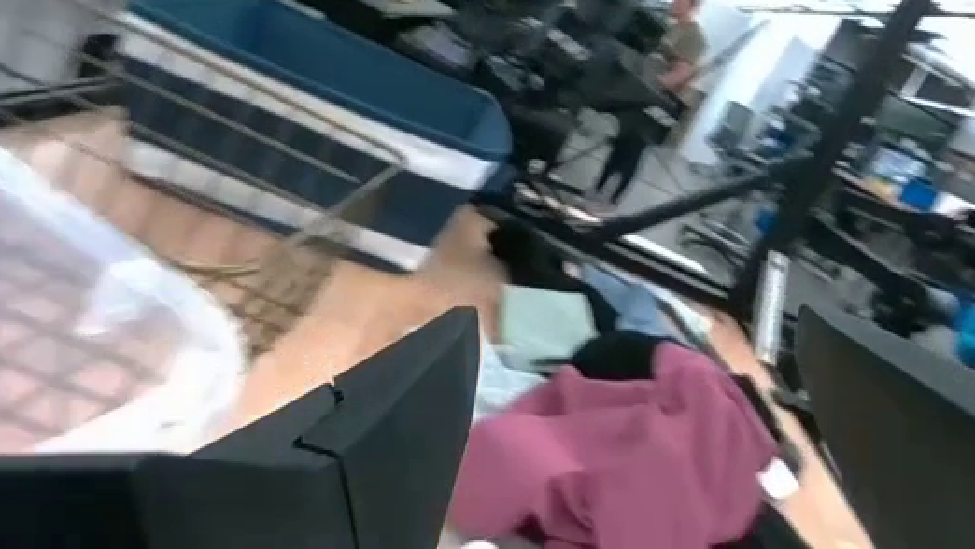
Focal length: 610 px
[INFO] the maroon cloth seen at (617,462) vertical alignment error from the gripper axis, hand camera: 17.4 centimetres down.
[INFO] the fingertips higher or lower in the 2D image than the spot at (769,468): Higher.
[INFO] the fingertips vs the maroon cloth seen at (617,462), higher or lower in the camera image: Higher.
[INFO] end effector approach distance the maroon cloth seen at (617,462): 15.9 centimetres.
